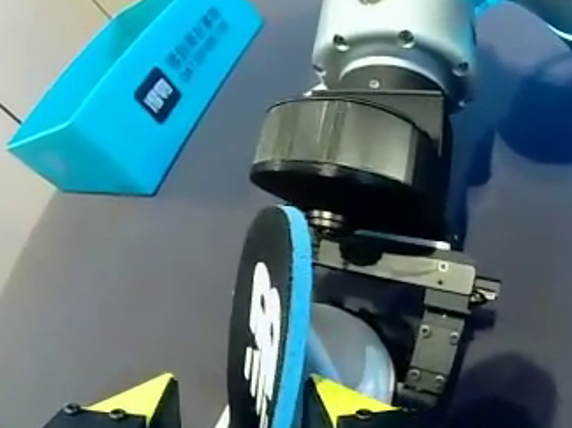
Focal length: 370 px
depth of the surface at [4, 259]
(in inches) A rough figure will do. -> 58 inches.
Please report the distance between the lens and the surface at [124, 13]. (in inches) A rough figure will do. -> 24 inches.
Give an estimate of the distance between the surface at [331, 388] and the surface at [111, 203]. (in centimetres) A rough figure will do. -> 46 centimetres.
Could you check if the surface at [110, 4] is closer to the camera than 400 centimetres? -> Yes.
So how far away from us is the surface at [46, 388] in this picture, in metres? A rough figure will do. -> 0.33 metres.
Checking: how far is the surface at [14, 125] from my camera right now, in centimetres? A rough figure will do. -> 141 centimetres.
